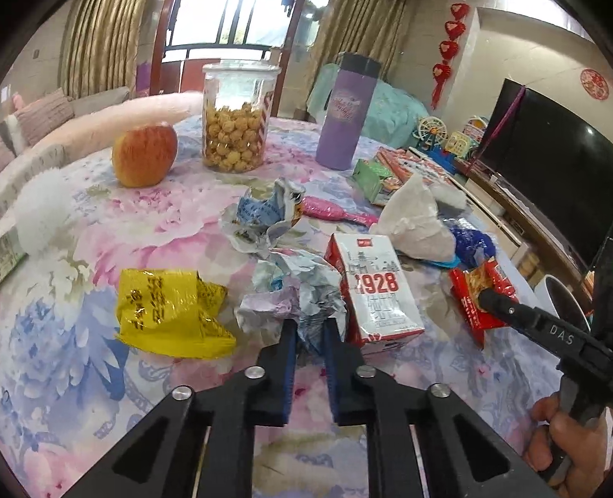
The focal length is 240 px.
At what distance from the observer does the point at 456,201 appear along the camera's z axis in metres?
0.244

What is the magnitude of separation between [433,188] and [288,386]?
0.271 metres

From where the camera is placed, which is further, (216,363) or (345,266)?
(345,266)

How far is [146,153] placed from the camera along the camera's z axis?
0.712 ft

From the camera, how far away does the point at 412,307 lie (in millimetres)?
147

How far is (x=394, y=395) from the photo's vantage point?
0.202ft

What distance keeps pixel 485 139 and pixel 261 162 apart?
1581 millimetres

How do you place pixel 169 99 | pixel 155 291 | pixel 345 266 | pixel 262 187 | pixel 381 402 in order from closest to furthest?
pixel 381 402, pixel 155 291, pixel 345 266, pixel 262 187, pixel 169 99

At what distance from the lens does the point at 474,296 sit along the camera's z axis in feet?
0.588

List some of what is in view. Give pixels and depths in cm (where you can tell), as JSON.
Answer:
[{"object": "popcorn jar", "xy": [236, 118], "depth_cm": 26.1}, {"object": "purple flask", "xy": [345, 114], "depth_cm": 31.6}, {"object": "apple", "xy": [144, 155], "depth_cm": 21.5}, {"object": "green box", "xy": [371, 179], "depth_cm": 32.3}, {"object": "white fluffy ball", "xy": [40, 208]}, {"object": "crumpled pale blue wrapper", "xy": [294, 294], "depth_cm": 12.1}]

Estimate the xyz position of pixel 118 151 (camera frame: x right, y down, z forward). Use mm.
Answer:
(-217, -118, 201)

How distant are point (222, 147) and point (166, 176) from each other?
85mm

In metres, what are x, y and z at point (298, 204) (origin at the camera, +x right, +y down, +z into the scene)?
(-0.006, -0.031, 0.166)

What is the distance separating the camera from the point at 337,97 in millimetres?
301

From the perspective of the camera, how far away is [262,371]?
7.4 centimetres

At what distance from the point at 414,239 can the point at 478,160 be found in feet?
5.199

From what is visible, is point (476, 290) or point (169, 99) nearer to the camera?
point (476, 290)

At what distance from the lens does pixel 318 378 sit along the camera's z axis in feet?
0.434
